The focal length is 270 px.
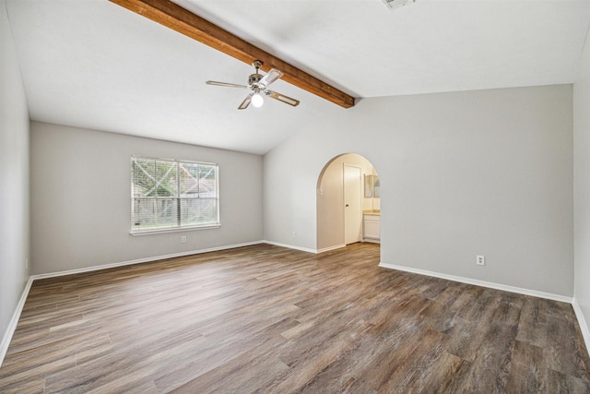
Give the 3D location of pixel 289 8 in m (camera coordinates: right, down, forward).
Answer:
(-0.05, -1.69, 2.39)

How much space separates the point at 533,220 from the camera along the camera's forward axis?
3.35m

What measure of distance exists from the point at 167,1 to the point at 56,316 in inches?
131

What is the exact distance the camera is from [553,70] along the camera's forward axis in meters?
2.93

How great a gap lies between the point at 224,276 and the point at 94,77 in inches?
126

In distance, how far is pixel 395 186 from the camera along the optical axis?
14.8 ft

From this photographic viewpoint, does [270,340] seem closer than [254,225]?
Yes

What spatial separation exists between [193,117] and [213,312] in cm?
333

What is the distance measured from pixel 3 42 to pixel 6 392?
8.35 feet

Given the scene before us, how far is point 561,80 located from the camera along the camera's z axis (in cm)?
312

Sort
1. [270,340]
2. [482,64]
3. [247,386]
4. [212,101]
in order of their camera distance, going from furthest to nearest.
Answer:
[212,101] > [482,64] > [270,340] > [247,386]

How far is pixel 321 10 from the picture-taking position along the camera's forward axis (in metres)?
2.37

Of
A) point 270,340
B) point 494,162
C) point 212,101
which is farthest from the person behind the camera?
point 212,101

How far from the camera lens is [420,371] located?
1.90 meters

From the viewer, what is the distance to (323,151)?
18.3 feet

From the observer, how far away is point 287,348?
7.18 ft

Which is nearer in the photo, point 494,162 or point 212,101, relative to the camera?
point 494,162

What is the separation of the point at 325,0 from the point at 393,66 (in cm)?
147

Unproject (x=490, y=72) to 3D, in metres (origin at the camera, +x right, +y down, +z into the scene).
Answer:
(2.33, -1.48, 3.15)

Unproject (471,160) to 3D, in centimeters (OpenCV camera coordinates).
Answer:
(251, -52, 377)

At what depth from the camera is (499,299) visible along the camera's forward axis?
3209mm

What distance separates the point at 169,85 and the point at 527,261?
17.4ft

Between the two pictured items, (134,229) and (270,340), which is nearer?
(270,340)
